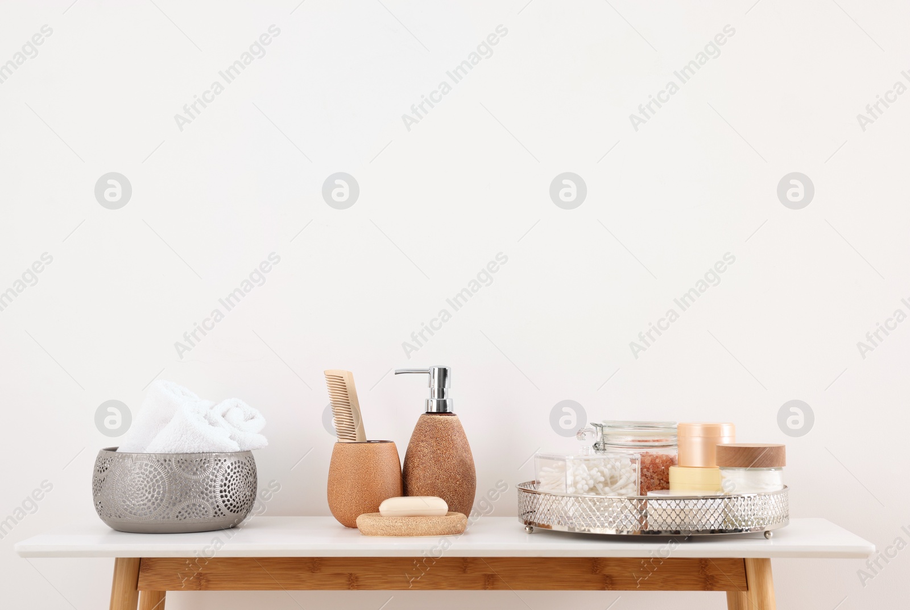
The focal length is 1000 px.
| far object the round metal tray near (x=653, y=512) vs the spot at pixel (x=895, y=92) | The spot at pixel (x=895, y=92) |
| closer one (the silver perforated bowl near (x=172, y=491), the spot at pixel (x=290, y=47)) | The silver perforated bowl near (x=172, y=491) |
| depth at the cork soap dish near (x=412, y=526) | 1.13 metres |
